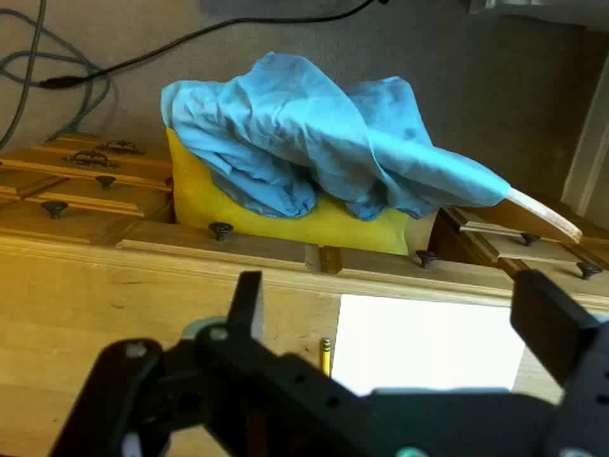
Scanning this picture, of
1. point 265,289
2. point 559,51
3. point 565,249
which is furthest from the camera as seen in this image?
point 559,51

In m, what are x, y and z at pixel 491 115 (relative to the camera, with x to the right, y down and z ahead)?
(0.466, -0.283, 1.166)

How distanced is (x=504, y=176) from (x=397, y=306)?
0.851m

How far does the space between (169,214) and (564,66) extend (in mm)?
988

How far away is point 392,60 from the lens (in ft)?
3.674

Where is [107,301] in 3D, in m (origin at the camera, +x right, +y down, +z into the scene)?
(-0.222, 0.082, 0.523)

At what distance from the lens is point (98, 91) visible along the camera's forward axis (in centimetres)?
115.7

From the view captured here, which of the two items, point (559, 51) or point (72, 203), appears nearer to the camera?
point (72, 203)

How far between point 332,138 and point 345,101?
4.1 cm

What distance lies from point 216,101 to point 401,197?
0.239 m

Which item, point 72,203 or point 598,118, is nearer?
point 72,203

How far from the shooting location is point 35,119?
1181 millimetres

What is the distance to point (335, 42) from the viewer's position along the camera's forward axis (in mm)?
1109

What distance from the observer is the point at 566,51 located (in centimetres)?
111.1

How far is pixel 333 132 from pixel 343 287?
189 millimetres

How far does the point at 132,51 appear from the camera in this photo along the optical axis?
3.691 ft

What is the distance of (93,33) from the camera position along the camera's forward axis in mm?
1114

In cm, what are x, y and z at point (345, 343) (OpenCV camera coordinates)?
(4.7, 13.3, 53.7)

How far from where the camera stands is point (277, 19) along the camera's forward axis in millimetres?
1097

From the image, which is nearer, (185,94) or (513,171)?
(185,94)

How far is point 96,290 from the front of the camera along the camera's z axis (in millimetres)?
519

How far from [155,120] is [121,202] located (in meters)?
0.534

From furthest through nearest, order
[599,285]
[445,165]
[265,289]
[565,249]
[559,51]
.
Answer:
1. [559,51]
2. [565,249]
3. [599,285]
4. [265,289]
5. [445,165]
